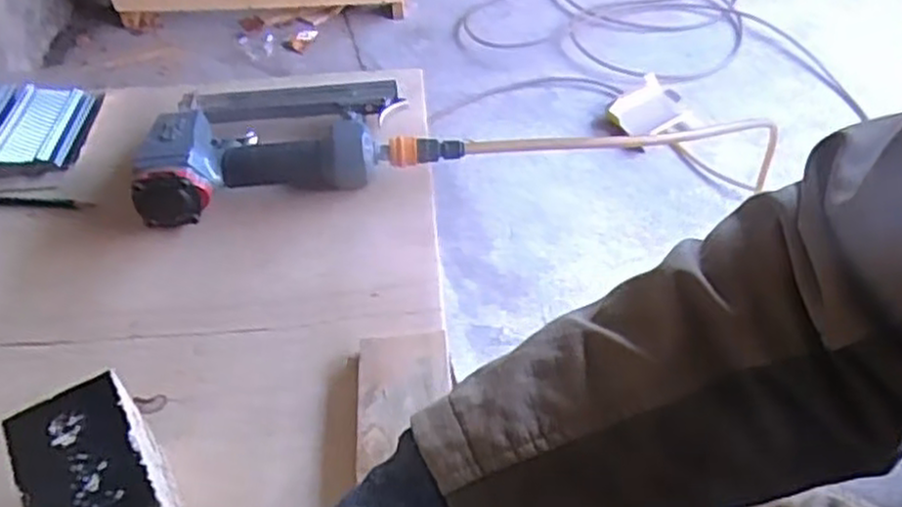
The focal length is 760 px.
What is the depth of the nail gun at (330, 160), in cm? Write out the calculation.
Edge pixels: (132, 162), (406, 105)
Physical span ≈ 25.1 cm
Span in the image = √((406 - 132)² + (162 - 105)²) = 280 px
Distance from the camera = focal length · physical span / span in the image = 760 · 25.1 / 280 = 68.1 cm
